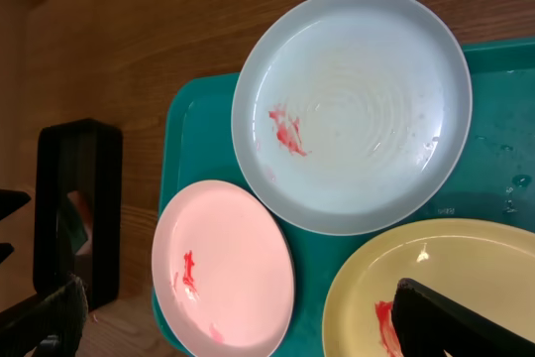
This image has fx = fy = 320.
- Would the gripper still be short of the light blue plate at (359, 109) after advancing 100 millimetres in the direction it points?
(1) No (2) Yes
- 2
- Does the light blue plate appear on the left or right relative to the tool tip?
(1) left (2) right
- 2
- Looking at the wrist camera feed, what's the up/down separation between the light blue plate and the gripper's pointing line?
- Up by 14 millimetres.
